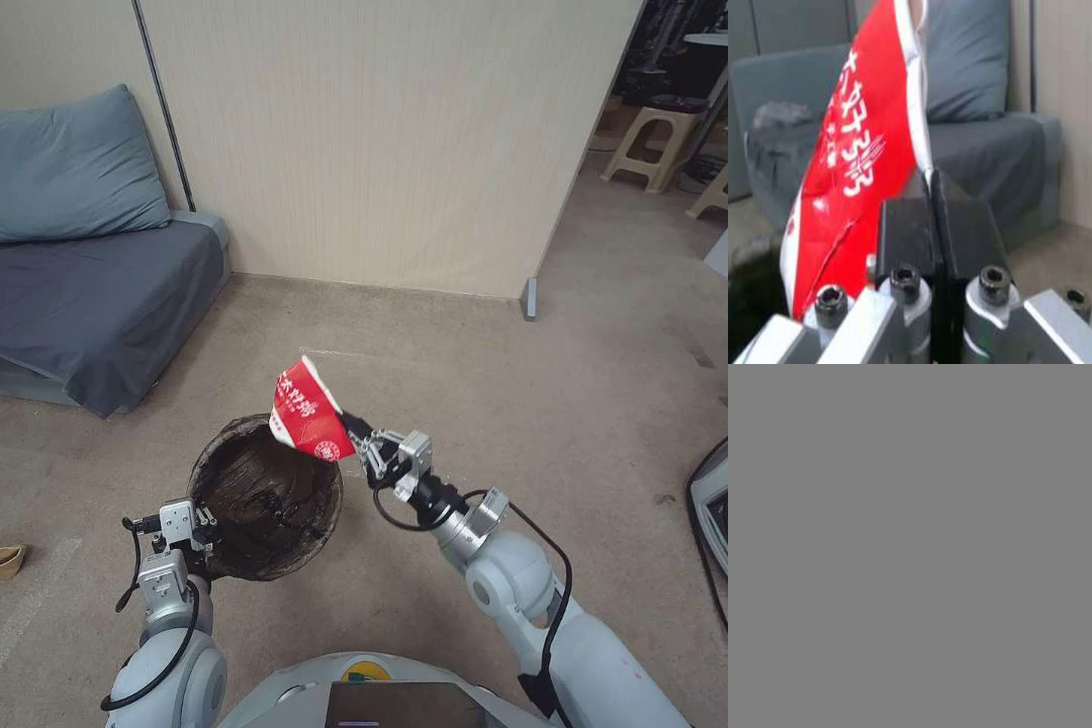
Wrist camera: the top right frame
point column 1085, row 89 distance from lens: 1.126 m
estimated depth of point column 823, row 2: 2.124 m
estimated depth of point column 941, row 102: 1.237 m
closer one (point column 1005, row 207, point column 916, row 100): point column 916, row 100
point column 1049, row 14 depth value: 1.170 m
